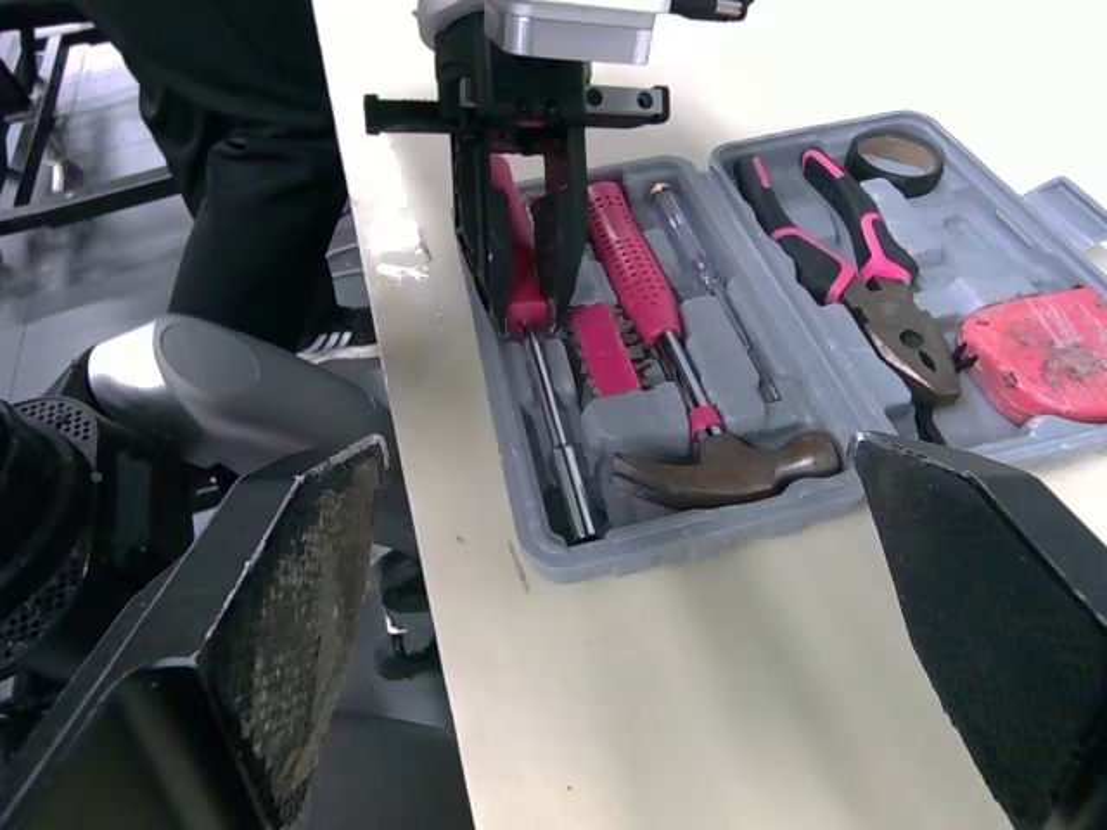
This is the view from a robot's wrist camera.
**Find the distance between the screwdriver near <682, 237> and the camera.**
Looks like 29.9 cm.

**Find the true width of the pink ribbed handle near <640, 284>.**
Maybe 2.1 cm.

